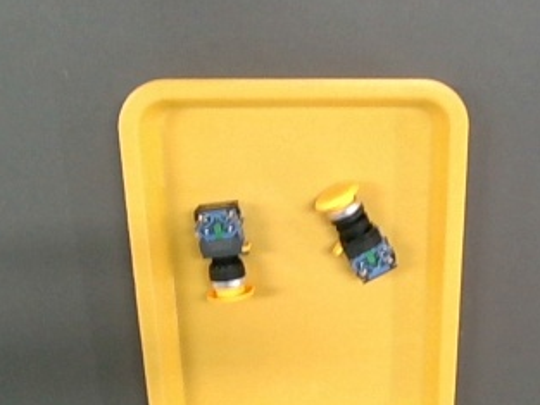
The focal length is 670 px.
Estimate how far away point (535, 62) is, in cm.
53.4
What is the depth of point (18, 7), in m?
0.489
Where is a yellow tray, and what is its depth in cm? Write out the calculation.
Location: (328, 366)
Opposite edges: (135, 272), (459, 272)
Span in the image = 459 − 135 = 324 px
Real span ≈ 26.4 cm
Depth = focal length × real span ÷ span in the image = 670 × 26.4 ÷ 324 = 54.6 cm
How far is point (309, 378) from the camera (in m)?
0.604
